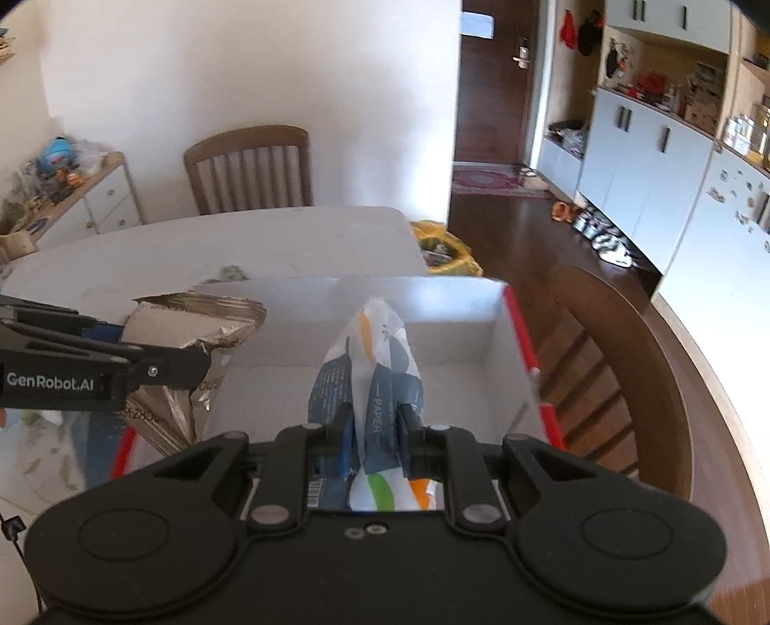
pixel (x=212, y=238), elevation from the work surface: 0.0 centimetres
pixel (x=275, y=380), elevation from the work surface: 0.0 centimetres
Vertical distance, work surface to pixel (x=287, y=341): 4.1 centimetres
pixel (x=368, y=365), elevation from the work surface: 18.7 centimetres
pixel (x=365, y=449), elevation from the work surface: 17.4 centimetres
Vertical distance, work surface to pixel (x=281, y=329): 5.7 centimetres
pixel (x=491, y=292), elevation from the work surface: 10.0 centimetres
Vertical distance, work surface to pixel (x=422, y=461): 19.6 centimetres
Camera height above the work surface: 29.1 centimetres
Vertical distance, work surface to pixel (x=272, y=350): 2.9 centimetres
